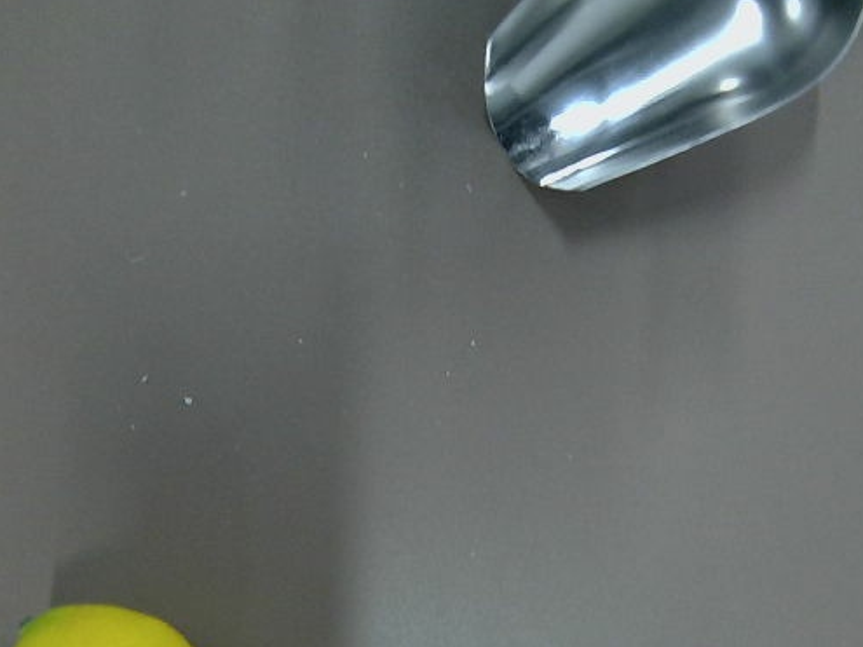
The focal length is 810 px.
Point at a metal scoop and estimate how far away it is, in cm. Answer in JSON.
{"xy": [607, 86], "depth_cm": 31.0}
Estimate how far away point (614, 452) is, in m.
0.335
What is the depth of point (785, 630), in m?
0.341
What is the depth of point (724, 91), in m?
0.307
